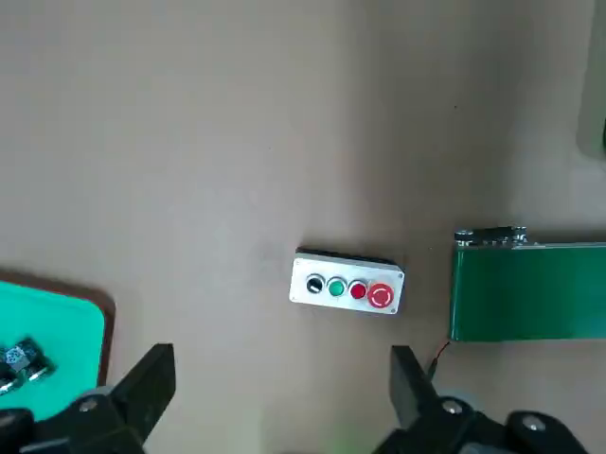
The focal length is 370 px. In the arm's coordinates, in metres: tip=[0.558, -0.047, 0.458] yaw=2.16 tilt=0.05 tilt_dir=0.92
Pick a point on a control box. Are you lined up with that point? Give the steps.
Control box: pixel (345, 287)
Spot straight below the gripper: (299, 214)
Gap right in the picture ≈ 0.069 m
Gap up in the picture ≈ -0.102 m
Picture right, in the arm's axes = (cos(yaw), sin(yaw)) = (cos(2.16), sin(2.16)) = (-0.556, 0.831)
Picture up, in the arm's axes = (-sin(yaw), cos(yaw)) = (-0.831, -0.556)
Move = gap right · picture right + gap up · picture up = 0.069 · (-0.556, 0.831) + (-0.102) · (-0.831, -0.556) = (0.046, 0.114) m
Goal = tip + move = (0.558, -0.047) + (0.046, 0.114) = (0.604, 0.067) m
Distance to move = √(0.046² + 0.114²) = 0.123 m
Lined up (within 0.02 m)? 0.123 ≥ 0.02, so no
